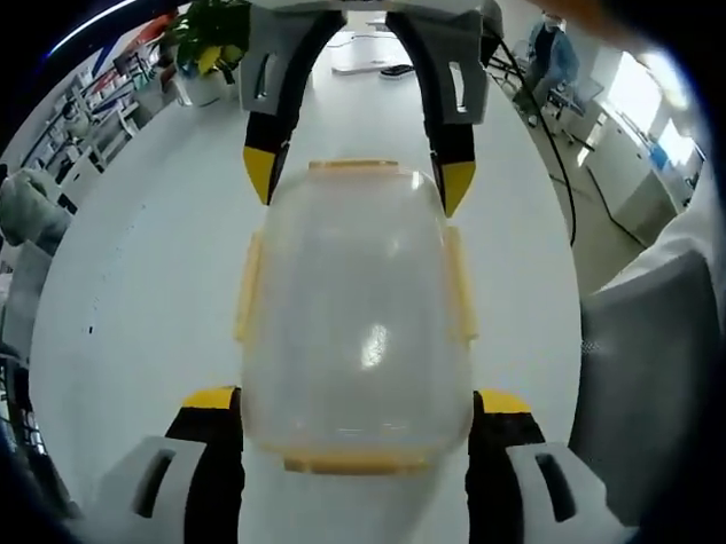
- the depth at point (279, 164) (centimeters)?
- The depth is 12.6 cm.
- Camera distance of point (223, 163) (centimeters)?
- 28.0 cm or so.
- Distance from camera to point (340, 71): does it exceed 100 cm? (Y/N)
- N
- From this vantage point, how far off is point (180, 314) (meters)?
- Approximately 0.183 m.
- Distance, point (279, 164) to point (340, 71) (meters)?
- About 0.512 m apart.
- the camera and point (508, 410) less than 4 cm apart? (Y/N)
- N
